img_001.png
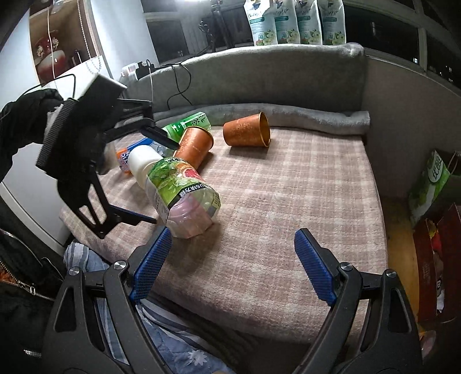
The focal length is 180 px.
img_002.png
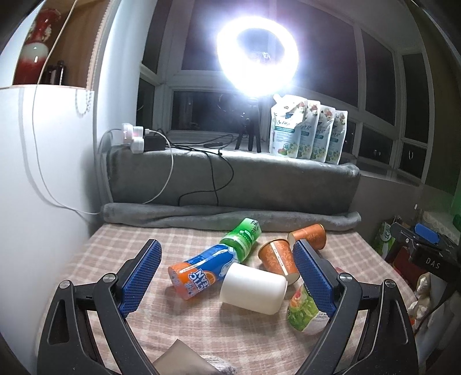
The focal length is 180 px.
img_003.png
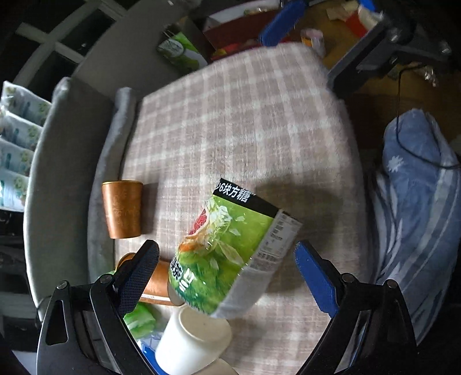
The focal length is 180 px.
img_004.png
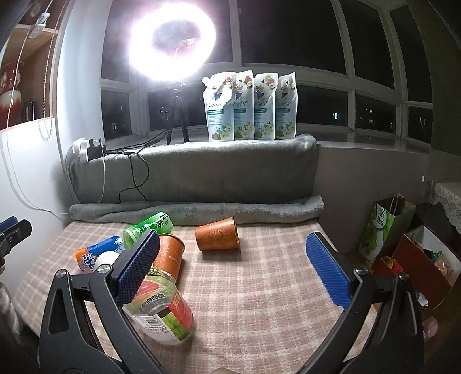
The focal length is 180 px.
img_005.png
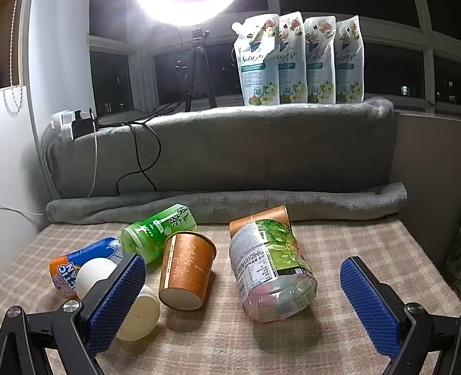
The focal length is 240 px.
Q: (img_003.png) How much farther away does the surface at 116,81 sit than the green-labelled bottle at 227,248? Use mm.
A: About 218 mm further away.
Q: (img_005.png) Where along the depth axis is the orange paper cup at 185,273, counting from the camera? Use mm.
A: That's 247 mm.
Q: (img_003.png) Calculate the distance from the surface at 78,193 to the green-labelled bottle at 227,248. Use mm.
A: My estimate is 340 mm.
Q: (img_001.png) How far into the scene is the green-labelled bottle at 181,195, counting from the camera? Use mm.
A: Estimated at 192 mm.
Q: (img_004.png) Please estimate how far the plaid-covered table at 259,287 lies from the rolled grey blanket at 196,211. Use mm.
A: Looks like 253 mm.
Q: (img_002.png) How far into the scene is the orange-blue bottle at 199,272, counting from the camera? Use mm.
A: About 263 mm.
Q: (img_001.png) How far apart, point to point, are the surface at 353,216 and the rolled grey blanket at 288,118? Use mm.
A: 263 mm
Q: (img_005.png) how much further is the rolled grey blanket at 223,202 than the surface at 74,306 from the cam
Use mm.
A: The gap is 363 mm.
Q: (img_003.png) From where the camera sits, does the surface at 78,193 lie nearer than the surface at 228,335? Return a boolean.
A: False
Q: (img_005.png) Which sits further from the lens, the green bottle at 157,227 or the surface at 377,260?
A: The green bottle at 157,227 lies farther out.
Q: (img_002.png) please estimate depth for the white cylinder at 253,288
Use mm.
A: 232 mm, roughly.
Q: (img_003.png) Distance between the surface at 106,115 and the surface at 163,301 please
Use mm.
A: It's about 402 mm.
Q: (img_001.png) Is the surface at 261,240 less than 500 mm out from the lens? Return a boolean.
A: True
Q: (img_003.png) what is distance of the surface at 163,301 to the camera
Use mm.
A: Approximately 164 mm.
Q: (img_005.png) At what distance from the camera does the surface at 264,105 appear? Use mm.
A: Estimated at 493 mm.
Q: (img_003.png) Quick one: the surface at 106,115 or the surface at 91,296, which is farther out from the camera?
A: The farther one is the surface at 106,115.
